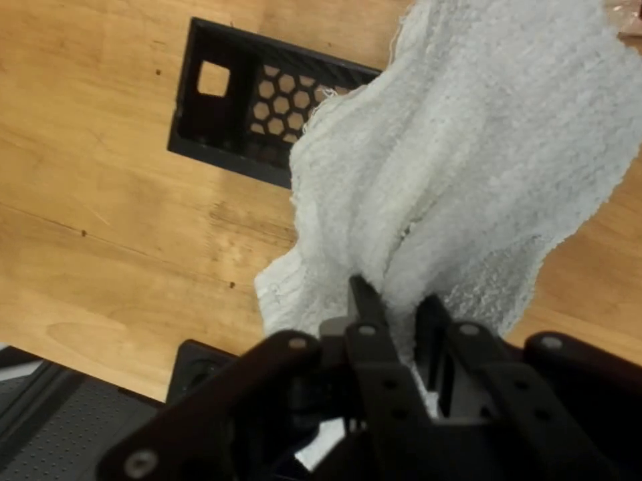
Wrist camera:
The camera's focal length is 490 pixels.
From the camera's point of view, which is nearer: the towel at <473, 153> or the black box at <226, 160>?
towel
What's the camera's distance to point <225, 458>? Measure in millimetres.
85
Is point <442, 291> at a shallower depth than point <253, 93>? Yes or no?
yes
Compute the depth of point <385, 307> in camera coordinates. Measure in millimetres.
151
